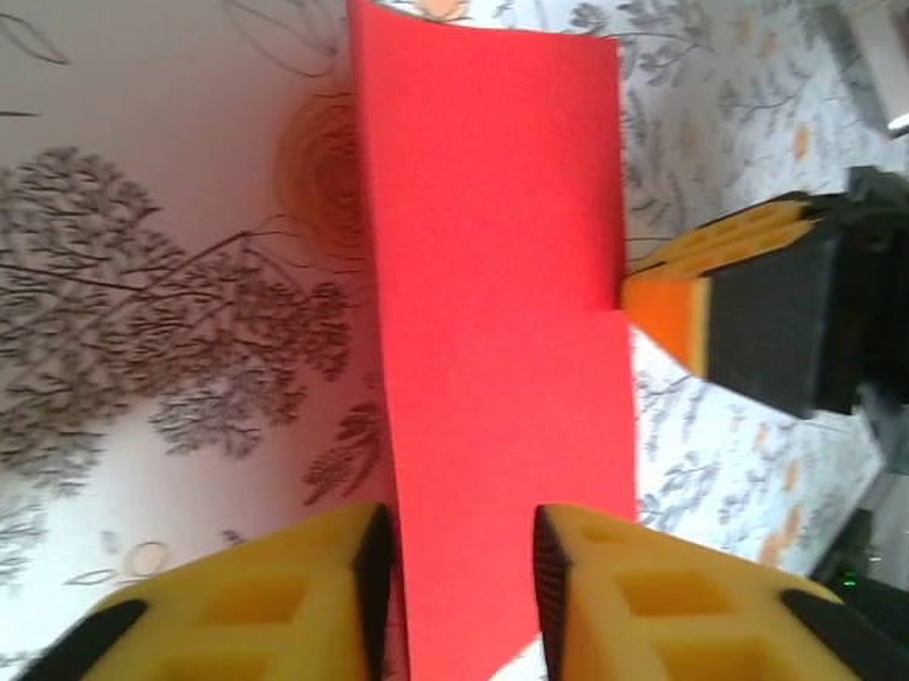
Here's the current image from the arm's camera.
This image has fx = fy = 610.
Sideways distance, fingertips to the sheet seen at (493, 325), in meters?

right 0.010 meters

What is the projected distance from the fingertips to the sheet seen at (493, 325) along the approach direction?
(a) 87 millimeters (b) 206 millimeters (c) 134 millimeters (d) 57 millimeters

a

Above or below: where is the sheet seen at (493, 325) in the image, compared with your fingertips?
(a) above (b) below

a

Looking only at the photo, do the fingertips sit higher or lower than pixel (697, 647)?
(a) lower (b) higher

b

